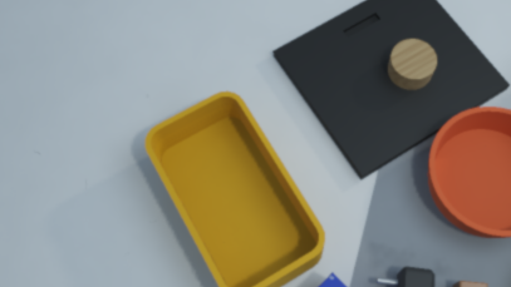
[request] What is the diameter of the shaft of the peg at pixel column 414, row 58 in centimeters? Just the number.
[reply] 3.6
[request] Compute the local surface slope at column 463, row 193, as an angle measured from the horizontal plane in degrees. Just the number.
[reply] 0
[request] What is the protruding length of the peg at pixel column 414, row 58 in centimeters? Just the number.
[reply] 1.9
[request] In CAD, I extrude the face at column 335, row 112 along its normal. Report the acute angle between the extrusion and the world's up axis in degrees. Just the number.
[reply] 0
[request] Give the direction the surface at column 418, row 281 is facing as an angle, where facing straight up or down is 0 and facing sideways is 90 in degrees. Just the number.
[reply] 0
